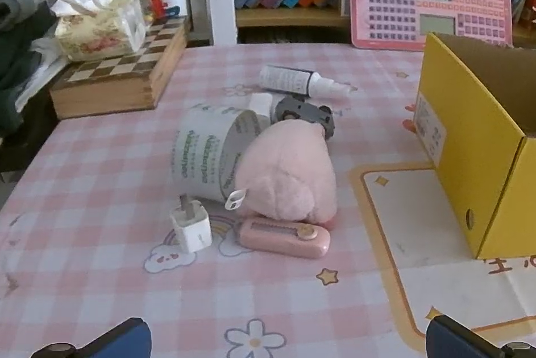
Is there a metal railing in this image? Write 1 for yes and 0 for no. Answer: 0
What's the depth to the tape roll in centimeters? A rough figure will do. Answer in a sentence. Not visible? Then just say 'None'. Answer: The tape roll has a depth from the camera of 32 cm.
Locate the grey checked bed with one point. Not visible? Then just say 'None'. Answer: None
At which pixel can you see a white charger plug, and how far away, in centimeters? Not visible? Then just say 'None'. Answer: (191, 226), 31 cm
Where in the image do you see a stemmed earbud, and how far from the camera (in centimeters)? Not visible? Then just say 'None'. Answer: None
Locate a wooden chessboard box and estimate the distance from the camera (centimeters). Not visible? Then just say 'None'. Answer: (118, 78), 48 cm
